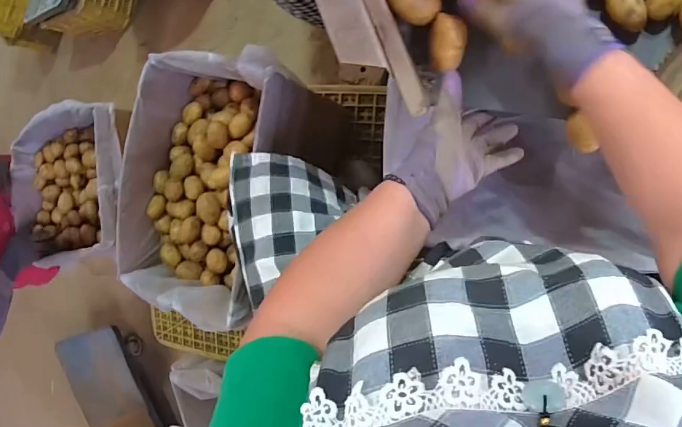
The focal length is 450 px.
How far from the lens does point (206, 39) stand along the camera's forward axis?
1507mm

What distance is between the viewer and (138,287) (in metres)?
0.807

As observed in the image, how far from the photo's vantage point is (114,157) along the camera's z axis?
861 millimetres

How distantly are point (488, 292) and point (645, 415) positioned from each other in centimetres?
13.0

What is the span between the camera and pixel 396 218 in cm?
37.6

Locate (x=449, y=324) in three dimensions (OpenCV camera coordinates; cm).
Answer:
(5.9, 6.2, 24.1)

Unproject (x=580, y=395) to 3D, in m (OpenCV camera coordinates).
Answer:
(0.116, 0.094, 0.188)

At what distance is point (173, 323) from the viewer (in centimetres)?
125.6

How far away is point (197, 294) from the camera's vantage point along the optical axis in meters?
0.788

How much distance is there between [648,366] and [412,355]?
0.123 m

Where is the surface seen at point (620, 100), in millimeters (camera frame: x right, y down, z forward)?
(198, -85, 272)

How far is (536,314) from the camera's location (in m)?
0.240

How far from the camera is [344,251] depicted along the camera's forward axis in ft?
1.184

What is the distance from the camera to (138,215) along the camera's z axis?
2.739ft
